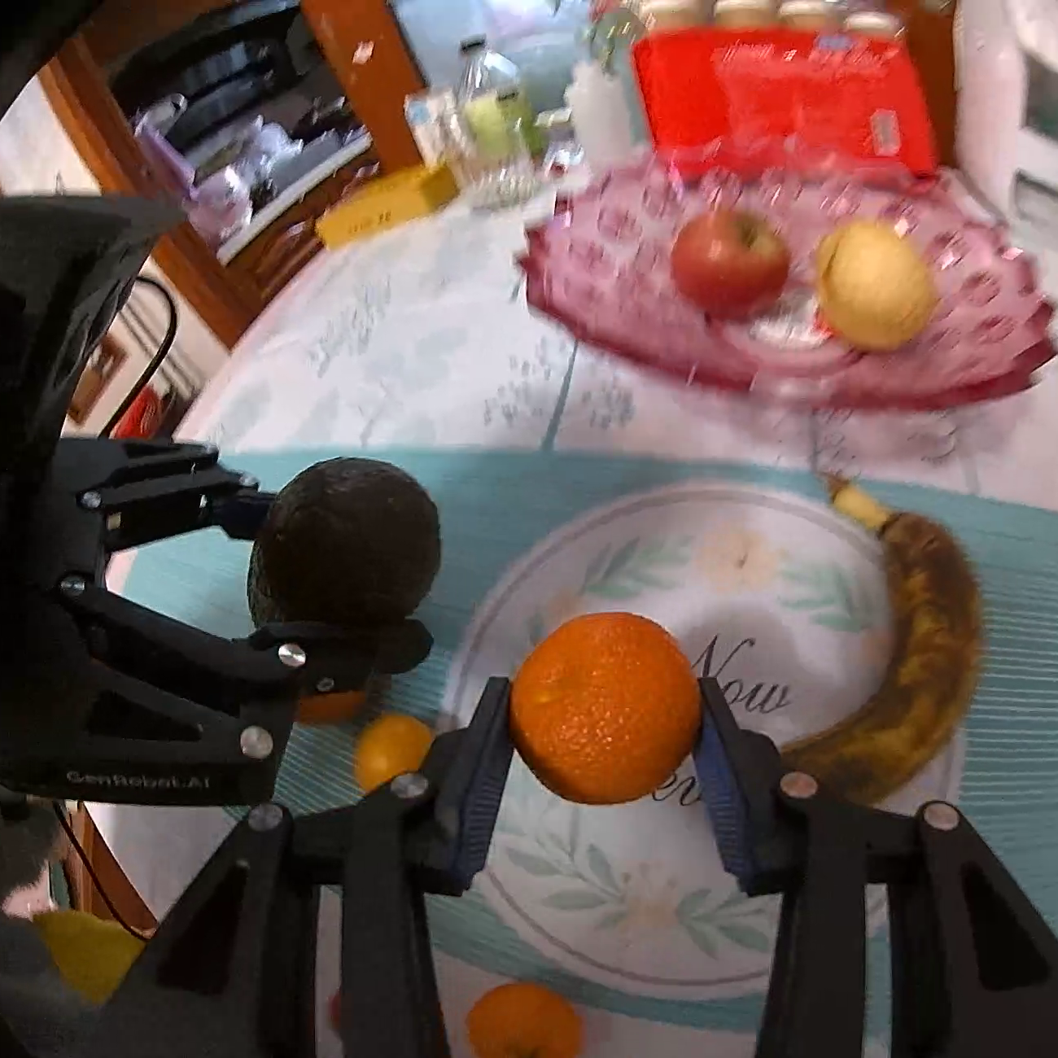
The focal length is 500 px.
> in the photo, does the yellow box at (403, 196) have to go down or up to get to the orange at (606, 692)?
down
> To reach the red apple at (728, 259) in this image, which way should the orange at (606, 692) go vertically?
up
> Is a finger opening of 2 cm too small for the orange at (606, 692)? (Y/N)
Y
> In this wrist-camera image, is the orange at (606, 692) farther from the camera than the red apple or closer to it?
closer
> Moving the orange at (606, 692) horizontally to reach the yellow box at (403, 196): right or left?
left
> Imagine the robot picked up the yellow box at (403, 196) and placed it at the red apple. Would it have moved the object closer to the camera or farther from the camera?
closer
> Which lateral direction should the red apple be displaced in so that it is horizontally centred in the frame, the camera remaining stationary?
left
